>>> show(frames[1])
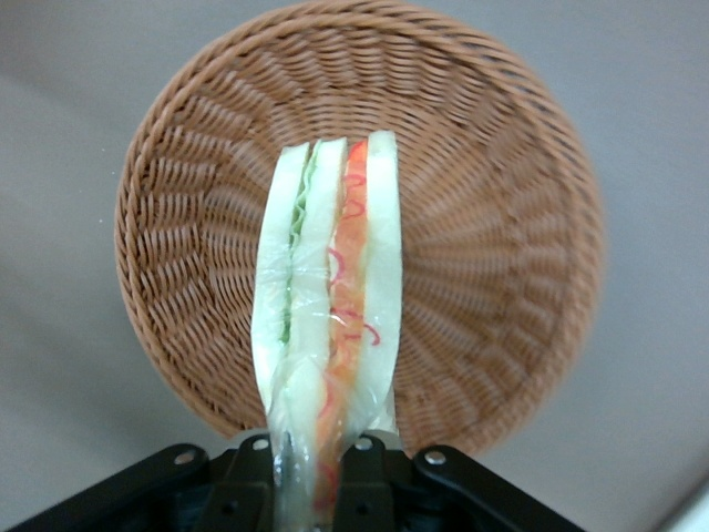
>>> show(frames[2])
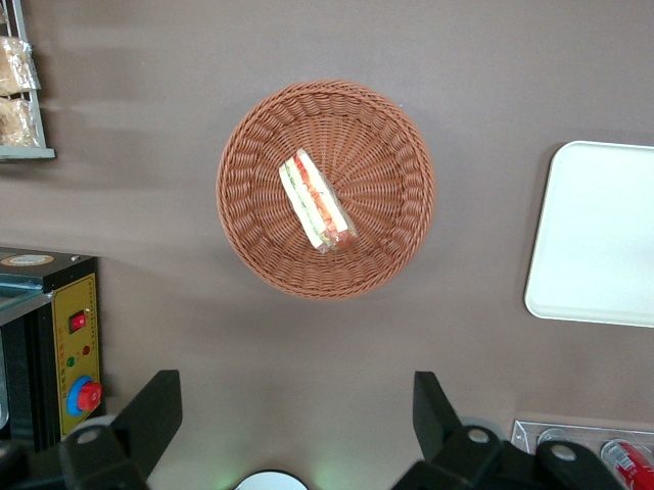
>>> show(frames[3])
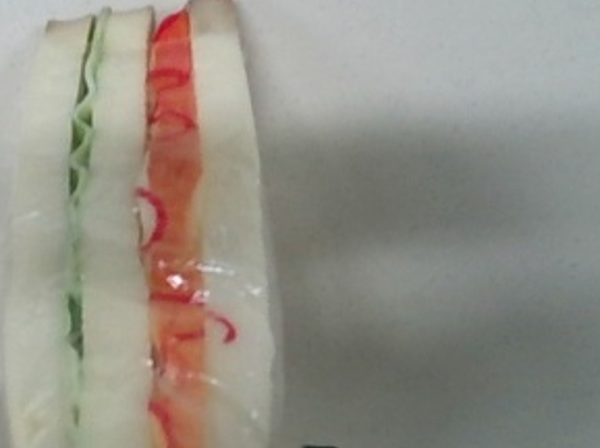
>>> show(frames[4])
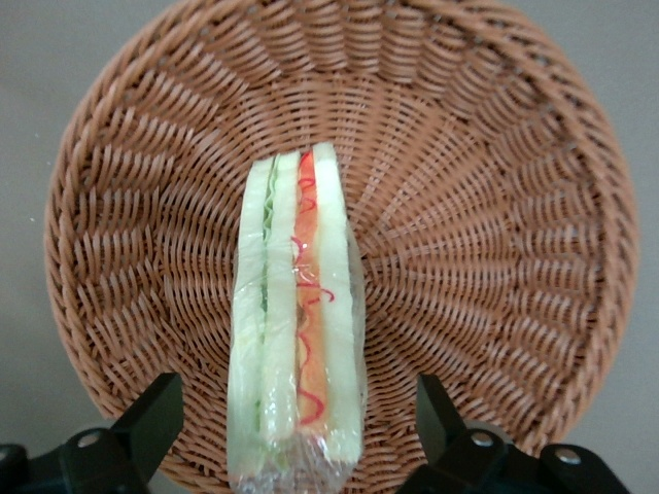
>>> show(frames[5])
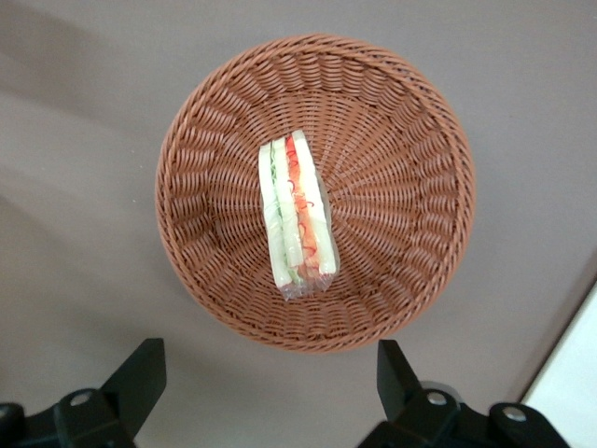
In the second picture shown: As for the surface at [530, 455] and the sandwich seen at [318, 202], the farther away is the sandwich seen at [318, 202].
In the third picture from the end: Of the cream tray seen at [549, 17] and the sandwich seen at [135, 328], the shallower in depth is the sandwich.
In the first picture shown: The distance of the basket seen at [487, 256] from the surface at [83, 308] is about 0.32 m.
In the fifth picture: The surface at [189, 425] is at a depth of 0.45 m.
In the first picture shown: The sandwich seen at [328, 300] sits 0.14 m from the camera.
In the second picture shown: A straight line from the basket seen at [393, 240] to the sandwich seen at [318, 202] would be 0.14 m long.
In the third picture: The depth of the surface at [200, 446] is 0.13 m.
